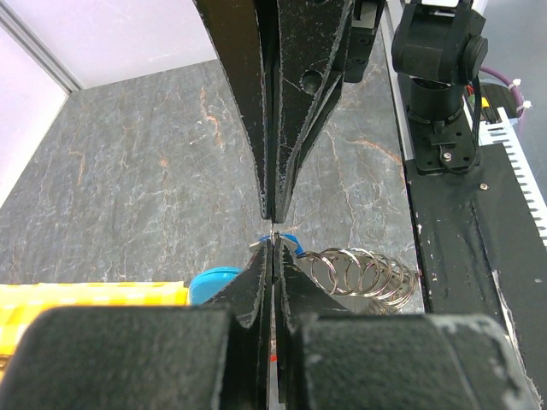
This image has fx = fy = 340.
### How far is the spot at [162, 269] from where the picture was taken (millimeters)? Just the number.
436

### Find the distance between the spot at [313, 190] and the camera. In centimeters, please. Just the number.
43.8

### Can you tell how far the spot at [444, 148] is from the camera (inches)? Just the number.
15.8

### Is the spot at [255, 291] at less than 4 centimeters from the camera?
no

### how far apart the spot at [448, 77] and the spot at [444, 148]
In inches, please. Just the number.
3.6

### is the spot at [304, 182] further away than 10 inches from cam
yes

